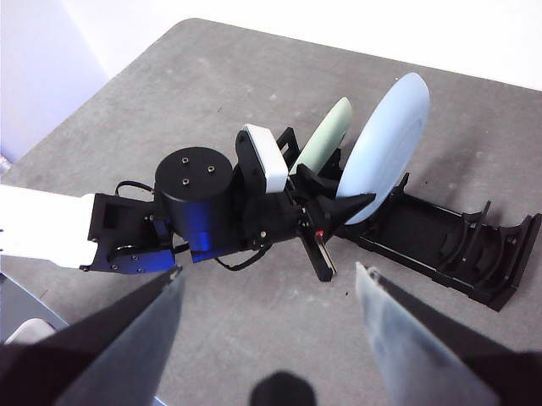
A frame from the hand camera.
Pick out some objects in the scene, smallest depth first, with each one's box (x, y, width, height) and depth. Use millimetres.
- light blue plate: [336, 73, 94, 151], 360 mm
- light green plate: [290, 97, 62, 78], 499 mm

